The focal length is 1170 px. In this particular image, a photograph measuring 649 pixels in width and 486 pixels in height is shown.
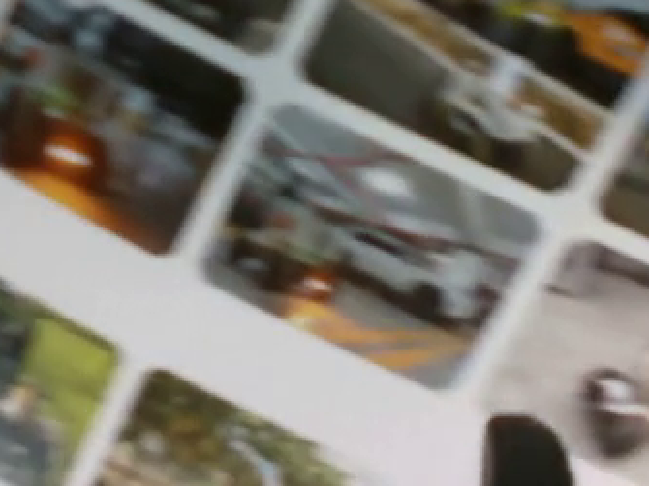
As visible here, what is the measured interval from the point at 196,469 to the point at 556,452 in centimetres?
7.2

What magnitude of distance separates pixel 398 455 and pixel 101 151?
0.058 meters

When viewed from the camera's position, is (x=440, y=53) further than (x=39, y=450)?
No

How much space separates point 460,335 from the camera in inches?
6.08

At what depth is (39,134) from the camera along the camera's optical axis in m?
0.164

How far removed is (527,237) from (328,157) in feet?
0.090

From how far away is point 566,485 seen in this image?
0.101 meters

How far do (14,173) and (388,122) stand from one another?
5.5cm

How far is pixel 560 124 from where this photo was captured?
0.146 metres

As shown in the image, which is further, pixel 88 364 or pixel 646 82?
pixel 88 364

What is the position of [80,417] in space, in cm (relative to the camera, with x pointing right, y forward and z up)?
(-3.5, 16.9, -2.5)

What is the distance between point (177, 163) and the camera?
6.20 inches

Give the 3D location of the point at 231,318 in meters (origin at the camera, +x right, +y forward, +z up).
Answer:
(-0.013, 0.160, -0.010)

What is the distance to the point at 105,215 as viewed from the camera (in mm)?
162

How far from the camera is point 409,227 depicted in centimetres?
15.2

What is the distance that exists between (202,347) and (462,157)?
1.75 inches

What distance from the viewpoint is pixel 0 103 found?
16.6 cm

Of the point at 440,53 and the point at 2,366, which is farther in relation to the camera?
the point at 2,366

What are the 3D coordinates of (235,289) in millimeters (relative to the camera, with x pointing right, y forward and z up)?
(-12, 159, -6)

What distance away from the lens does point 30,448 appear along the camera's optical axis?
6.77 inches
